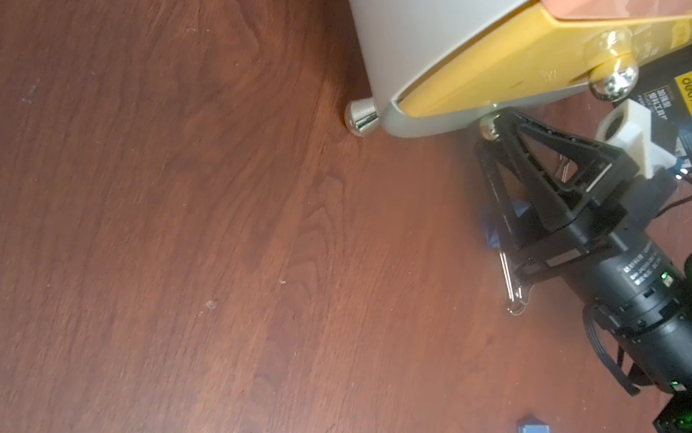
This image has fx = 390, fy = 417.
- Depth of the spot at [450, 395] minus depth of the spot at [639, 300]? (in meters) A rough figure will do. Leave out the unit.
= 0.08
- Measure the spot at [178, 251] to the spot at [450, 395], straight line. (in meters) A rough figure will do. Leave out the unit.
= 0.23
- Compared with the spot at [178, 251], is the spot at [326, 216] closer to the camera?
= No.
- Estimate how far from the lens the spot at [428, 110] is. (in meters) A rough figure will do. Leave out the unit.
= 0.18
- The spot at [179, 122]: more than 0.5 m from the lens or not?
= No.
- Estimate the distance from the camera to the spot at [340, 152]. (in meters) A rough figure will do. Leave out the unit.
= 0.28
